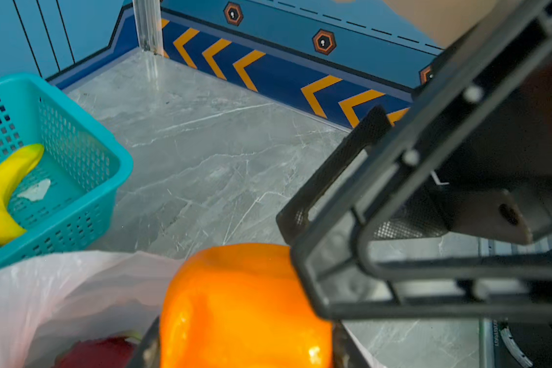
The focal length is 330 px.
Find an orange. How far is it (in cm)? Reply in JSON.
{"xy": [246, 343], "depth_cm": 7.7}
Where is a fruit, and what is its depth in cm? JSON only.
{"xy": [0, 227], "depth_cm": 37.2}
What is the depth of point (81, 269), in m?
0.161
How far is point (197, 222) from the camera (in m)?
0.438
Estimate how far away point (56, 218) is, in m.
0.301
